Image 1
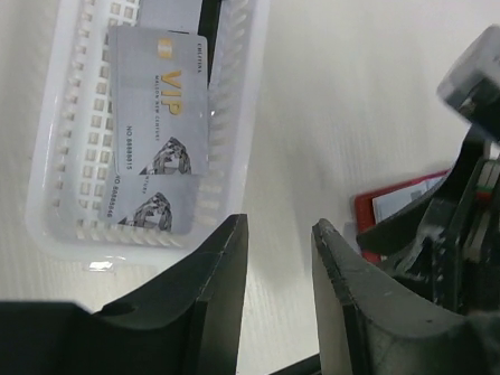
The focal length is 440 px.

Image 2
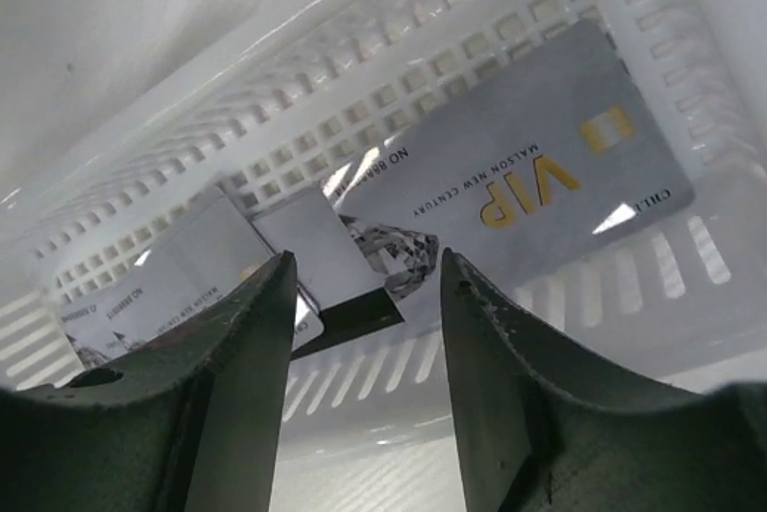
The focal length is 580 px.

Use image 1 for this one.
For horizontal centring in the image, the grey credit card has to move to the right.
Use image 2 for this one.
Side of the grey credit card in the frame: right.
